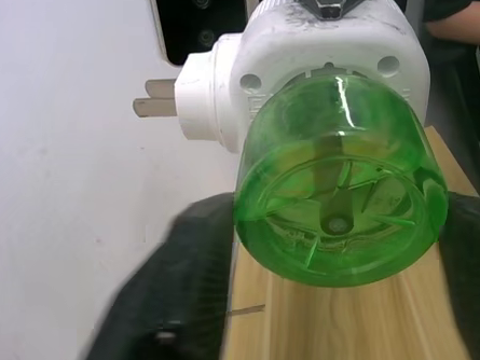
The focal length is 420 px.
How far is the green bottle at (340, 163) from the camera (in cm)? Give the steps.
True size ≈ 4.8 cm
Opposite edges: (340, 74), (340, 286)
Size in pixels = 286 − 74 = 212 px
Depth = focal length × true size / size in pixels = 420 × 4.8 / 212 = 9.5 cm
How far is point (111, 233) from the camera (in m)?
0.338
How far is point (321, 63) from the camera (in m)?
0.109
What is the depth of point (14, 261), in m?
0.251
